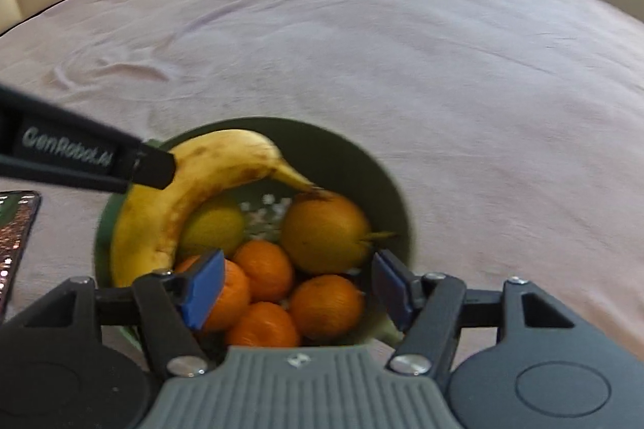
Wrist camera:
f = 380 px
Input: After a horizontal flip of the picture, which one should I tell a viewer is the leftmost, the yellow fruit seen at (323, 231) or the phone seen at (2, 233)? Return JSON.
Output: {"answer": "the yellow fruit"}
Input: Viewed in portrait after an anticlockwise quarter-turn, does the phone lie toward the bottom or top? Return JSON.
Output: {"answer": "bottom"}
